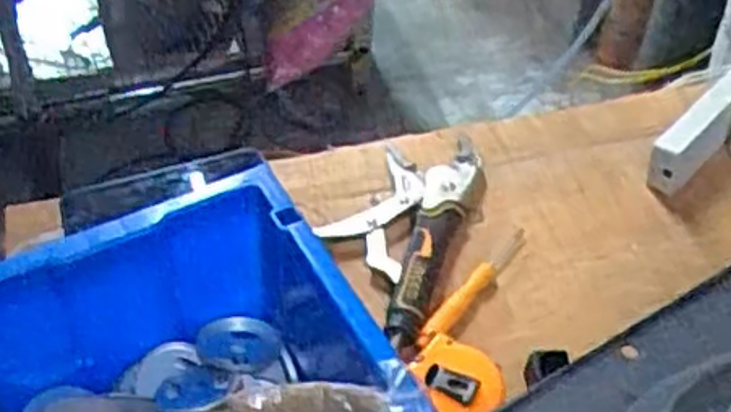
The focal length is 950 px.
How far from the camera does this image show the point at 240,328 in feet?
1.970

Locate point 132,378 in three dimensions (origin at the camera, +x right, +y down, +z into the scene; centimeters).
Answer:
(-14.2, 10.5, 56.5)

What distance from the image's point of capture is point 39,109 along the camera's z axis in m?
1.592

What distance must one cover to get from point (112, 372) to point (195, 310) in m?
0.063

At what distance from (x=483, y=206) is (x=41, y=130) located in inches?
41.05

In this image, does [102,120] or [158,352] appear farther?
[102,120]

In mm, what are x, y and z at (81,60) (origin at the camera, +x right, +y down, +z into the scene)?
(-568, -292, 1873)

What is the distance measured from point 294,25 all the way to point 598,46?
2.020 feet

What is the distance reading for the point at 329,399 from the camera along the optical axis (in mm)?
439

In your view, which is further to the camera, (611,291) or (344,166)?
(344,166)

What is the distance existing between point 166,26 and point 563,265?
137.1cm

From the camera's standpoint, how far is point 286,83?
1883 mm

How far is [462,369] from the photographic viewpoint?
632 mm

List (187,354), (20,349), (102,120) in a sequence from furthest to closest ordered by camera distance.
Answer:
(102,120) → (187,354) → (20,349)

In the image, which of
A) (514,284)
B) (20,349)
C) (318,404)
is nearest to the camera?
(318,404)

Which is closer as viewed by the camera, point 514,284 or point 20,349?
point 20,349

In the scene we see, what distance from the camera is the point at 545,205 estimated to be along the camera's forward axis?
79.5cm

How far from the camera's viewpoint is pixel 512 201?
78.9cm

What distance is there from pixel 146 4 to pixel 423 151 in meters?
1.213

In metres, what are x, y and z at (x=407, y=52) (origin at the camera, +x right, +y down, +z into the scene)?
(0.095, -0.354, 2.243)

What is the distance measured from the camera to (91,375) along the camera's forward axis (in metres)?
0.564

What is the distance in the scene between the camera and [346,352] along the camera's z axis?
593mm

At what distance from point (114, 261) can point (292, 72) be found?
1.359 m
